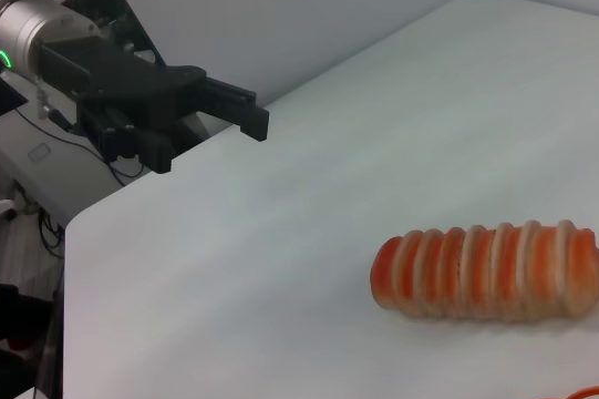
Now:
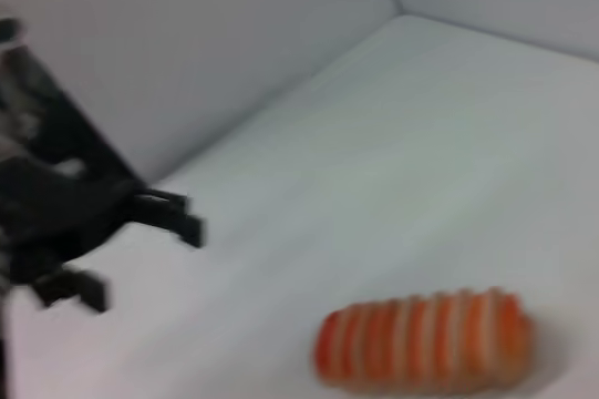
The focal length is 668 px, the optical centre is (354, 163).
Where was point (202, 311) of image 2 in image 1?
[256, 244]
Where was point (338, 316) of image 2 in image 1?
[400, 240]
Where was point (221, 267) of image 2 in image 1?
[278, 206]
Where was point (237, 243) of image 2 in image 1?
[295, 186]
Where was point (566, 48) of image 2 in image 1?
out of view
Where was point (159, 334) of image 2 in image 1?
[213, 262]
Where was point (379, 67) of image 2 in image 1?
[450, 35]
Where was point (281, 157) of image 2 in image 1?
[345, 113]
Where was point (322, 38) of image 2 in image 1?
[395, 6]
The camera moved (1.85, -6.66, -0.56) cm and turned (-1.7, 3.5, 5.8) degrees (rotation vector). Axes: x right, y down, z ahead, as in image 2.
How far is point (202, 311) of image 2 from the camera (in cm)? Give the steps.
Same point in image 1: (256, 244)
Lens distortion: small
Without the rotation = (256, 244) rotated by (1.7, -3.5, -5.8) degrees = (222, 236)
Shift in y = 236 - 311 = -75 px
Pixels from centre = 236 - 163 = 73 px
Depth = (focal length · move down - pixels from centre · move ahead) / shift = (668 · (-6.66) - 73 · (-0.56)) / (-75) = (-4448.88 - (-40.88)) / (-75) = -4408 / (-75) = 58.8 cm
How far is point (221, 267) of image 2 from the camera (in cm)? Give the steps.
Same point in image 1: (278, 206)
Lens distortion: small
Without the rotation = (278, 206) rotated by (1.7, -3.5, -5.8) degrees = (240, 196)
Shift in y = 196 - 267 = -71 px
Pixels from centre = 196 - 163 = 33 px
Depth = (focal length · move down - pixels from centre · move ahead) / shift = (668 · (-6.66) - 33 · (-0.56)) / (-71) = (-4448.88 - (-18.48)) / (-71) = -4430.4 / (-71) = 62.4 cm
